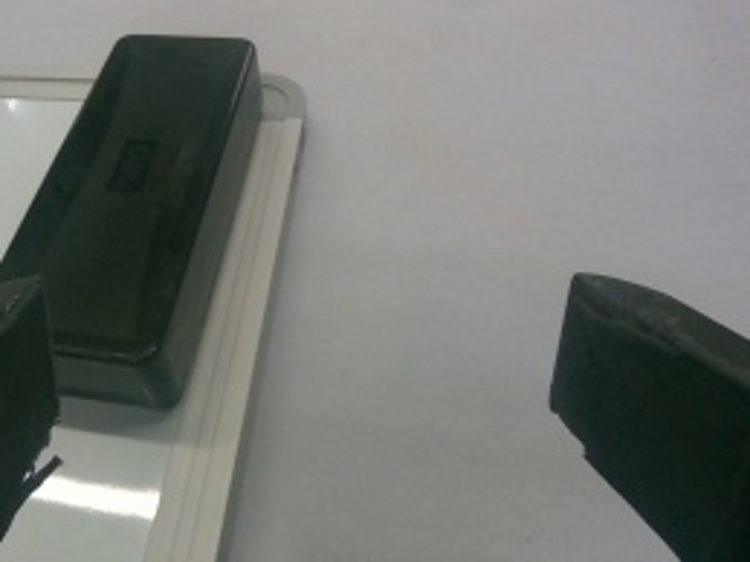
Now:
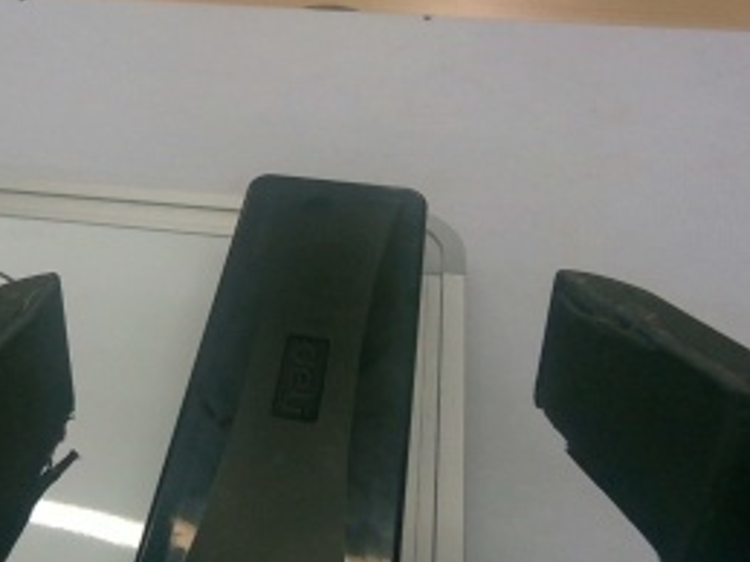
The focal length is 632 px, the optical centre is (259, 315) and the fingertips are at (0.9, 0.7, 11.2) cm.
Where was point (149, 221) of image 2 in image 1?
[45, 93]
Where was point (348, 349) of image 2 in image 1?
[173, 147]
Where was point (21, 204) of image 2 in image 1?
out of view
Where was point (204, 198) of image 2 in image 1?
[92, 75]
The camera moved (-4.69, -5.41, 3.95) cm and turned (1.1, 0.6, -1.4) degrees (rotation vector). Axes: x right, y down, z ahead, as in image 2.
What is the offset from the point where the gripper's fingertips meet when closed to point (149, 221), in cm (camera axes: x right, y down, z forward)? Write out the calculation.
In image 1: (45, 93)
Lens distortion: small
Without the rotation = (45, 93) rotated by (-1.1, -0.6, 1.4) degrees = (44, 101)
Parallax in y = 101 - 221 = -120 px
Pixels from centre = 101 - 315 = -214 px
Depth = (focal length * move down - pixels from centre * move ahead) / parallax = (632 * (-5.41) - (-214) * 3.95) / (-120) = (-3419.12 - (-845.3)) / (-120) = -2573.82 / (-120) = 21.4 cm
Right of the camera = (x - centre x) * depth / focal length = (149 - 259) * 21.4 / 632 = -3.7 cm
Down from the camera = (y - centre y) * depth / focal length = (221 - 315) * 21.4 / 632 = -3.2 cm
Offset = (right, down, depth) - fingertips = (-3.7, -3.2, 21.4) - (0.9, 0.7, 11.2) = (-4.6, -3.9, 10.2) cm
Between the fingers? no
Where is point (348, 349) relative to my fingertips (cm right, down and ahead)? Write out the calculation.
In image 1: (173, 147)
Lens distortion: small
Without the rotation = (173, 147) rotated by (-1.1, -0.6, 1.4) degrees = (171, 158)
Parallax in y = 158 - 349 = -191 px
Pixels from centre = 158 - 315 = -157 px
Depth = (focal length * move down - pixels from centre * move ahead) / parallax = (632 * (-5.41) - (-157) * 3.95) / (-191) = (-3419.12 - (-620.15)) / (-191) = -2798.97 / (-191) = 14.7 cm
Right of the camera = (x - centre x) * depth / focal length = (348 - 259) * 14.7 / 632 = 2.1 cm
Down from the camera = (y - centre y) * depth / focal length = (349 - 315) * 14.7 / 632 = 0.8 cm
Offset = (right, down, depth) - fingertips = (2.1, 0.8, 14.7) - (0.9, 0.7, 11.2) = (1.2, 0.1, 3.5) cm
Between the fingers? no
